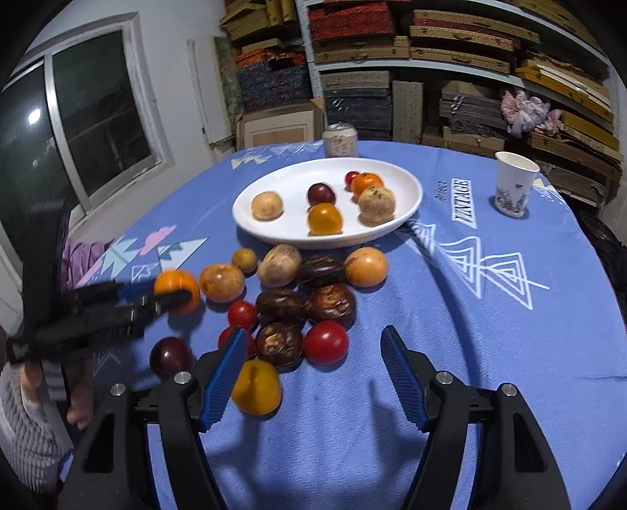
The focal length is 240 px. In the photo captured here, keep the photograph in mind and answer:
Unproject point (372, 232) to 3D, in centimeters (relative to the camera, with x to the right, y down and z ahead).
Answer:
(5.4, -3.3, 22.1)

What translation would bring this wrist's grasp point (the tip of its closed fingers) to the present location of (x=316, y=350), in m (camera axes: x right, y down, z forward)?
(0.000, 0.019, 0.028)

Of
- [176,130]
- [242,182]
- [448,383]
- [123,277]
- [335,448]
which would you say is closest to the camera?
[448,383]

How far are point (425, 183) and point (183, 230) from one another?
41.9 cm

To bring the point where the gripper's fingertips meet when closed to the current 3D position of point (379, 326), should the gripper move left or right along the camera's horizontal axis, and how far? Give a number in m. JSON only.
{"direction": "right", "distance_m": 0.051}

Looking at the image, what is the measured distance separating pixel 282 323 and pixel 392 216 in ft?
0.587

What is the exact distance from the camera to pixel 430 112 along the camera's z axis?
103.8cm

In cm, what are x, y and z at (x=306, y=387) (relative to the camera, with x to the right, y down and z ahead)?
(-0.6, 8.5, 15.6)

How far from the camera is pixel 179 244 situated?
332 millimetres

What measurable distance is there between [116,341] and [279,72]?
5.530 ft

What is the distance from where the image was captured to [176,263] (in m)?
0.300

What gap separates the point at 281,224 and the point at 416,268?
0.175 metres

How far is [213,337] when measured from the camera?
20.1 centimetres

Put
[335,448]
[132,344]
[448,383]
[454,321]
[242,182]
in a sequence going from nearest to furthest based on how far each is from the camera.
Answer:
[448,383] → [335,448] → [454,321] → [132,344] → [242,182]

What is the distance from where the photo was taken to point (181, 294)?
182mm

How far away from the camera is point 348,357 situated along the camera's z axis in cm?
17.0

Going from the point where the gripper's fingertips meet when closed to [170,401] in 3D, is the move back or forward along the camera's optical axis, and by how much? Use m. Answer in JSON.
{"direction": "back", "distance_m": 0.071}

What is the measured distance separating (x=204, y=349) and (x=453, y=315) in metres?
0.219

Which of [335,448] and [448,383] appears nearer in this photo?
[448,383]

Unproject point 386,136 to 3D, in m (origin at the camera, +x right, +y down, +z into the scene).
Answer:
(0.408, -0.748, 1.185)

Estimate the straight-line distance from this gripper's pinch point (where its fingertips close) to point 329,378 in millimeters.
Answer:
54

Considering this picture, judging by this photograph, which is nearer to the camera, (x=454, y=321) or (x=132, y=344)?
(x=454, y=321)

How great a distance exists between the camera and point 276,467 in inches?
4.50

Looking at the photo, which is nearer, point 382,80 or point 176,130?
point 382,80

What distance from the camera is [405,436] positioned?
0.119 m

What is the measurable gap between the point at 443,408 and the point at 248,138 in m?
1.697

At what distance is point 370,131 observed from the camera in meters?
1.207
